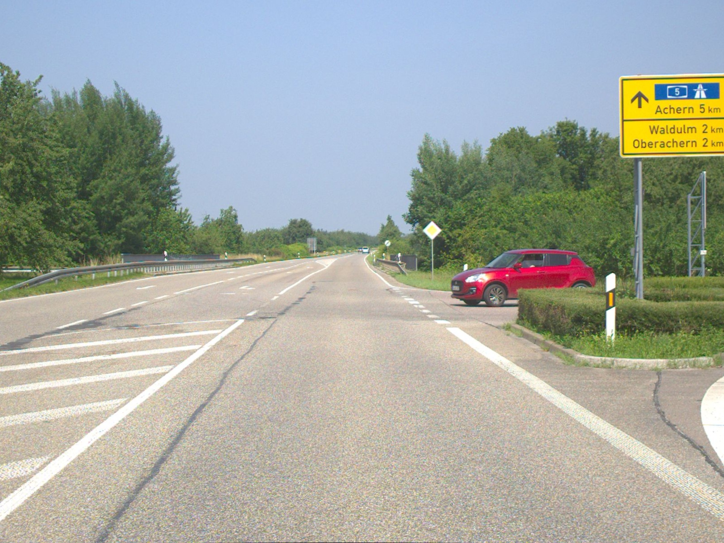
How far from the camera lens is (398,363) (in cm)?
2041

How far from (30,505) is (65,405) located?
572 cm

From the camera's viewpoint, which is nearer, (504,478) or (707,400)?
(504,478)

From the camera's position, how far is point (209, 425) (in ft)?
43.3

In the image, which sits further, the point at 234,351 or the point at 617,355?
the point at 234,351

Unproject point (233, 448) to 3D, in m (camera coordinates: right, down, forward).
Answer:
(-0.98, 1.33, 11.73)

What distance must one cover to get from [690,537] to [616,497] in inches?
53.0

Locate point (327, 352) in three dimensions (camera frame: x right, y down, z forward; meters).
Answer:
(-0.49, 1.17, 22.47)

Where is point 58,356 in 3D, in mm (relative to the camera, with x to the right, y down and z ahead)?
(-4167, 1166, 21221)

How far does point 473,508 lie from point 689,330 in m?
12.6

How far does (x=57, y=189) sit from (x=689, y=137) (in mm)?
51255

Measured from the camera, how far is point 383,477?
10306mm

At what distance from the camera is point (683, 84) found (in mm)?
25132

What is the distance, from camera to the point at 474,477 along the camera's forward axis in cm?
1034

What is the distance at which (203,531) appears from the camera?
8.32 m

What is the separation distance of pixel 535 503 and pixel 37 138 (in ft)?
205

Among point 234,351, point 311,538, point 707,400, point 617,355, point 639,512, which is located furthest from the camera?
point 234,351

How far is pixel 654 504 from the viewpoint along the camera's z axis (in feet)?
30.7

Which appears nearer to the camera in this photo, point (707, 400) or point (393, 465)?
point (393, 465)

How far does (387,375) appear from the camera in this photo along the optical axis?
60.2 ft

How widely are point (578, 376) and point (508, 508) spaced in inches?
366

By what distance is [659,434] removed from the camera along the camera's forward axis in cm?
1283

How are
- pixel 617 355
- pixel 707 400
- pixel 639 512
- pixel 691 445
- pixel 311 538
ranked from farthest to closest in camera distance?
pixel 617 355 > pixel 707 400 > pixel 691 445 > pixel 639 512 > pixel 311 538
